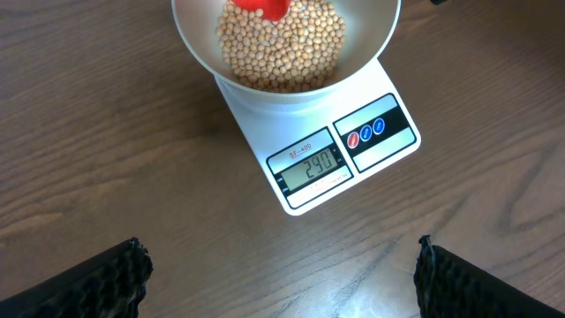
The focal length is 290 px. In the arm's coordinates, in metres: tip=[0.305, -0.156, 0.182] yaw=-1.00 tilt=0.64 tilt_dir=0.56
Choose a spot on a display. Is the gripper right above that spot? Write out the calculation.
Display: pixel (320, 163)
Spot straight below the gripper: (282, 229)
Offset right in the image ≈ 0.035 m
Offset up in the image ≈ 0.062 m
Image right, in the arm's axes = (cos(yaw), sin(yaw)) = (cos(-1.00), sin(-1.00)) = (0.540, -0.841)
Image up, in the arm's axes = (-sin(yaw), cos(yaw)) = (0.841, 0.540)
Move = offset right × image right + offset up × image up = 0.035 × (0.540, -0.841) + 0.062 × (0.841, 0.540) = (0.071, 0.004) m
Target = tip + move = (0.305, -0.156) + (0.071, 0.004) = (0.376, -0.152) m
Length of the move = √(0.071² + 0.004²) = 0.071 m
Lined up (within 0.02 m)? 0.071 ≥ 0.02, so no
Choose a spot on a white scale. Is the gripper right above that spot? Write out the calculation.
White scale: pixel (324, 142)
Spot straight below the gripper: (282, 229)
Offset right in the image ≈ 0.039 m
Offset up in the image ≈ 0.082 m
Image right, in the arm's axes = (cos(yaw), sin(yaw)) = (cos(-1.00), sin(-1.00)) = (0.540, -0.841)
Image up, in the arm's axes = (-sin(yaw), cos(yaw)) = (0.841, 0.540)
Move = offset right × image right + offset up × image up = 0.039 × (0.540, -0.841) + 0.082 × (0.841, 0.540) = (0.090, 0.011) m
Target = tip + move = (0.305, -0.156) + (0.090, 0.011) = (0.395, -0.145) m
Length of the move = √(0.090² + 0.011²) = 0.091 m
Lined up (within 0.02 m)? 0.091 ≥ 0.02, so no
